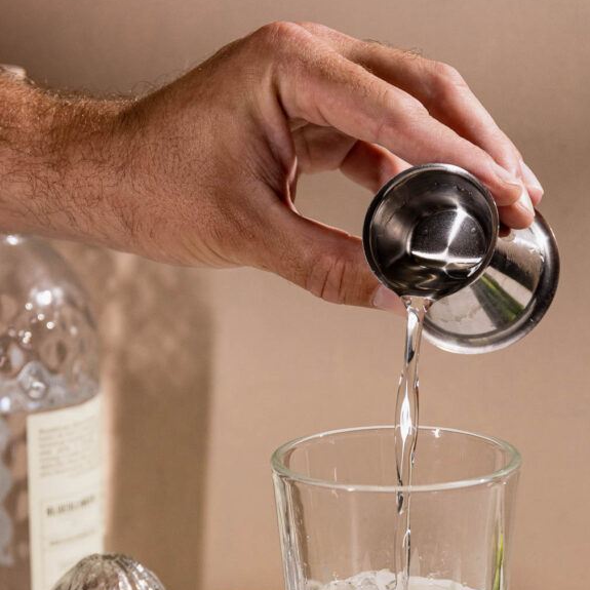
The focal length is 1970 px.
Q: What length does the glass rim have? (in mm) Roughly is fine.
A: About 85 mm.
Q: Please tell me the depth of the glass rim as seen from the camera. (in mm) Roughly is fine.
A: About 655 mm.
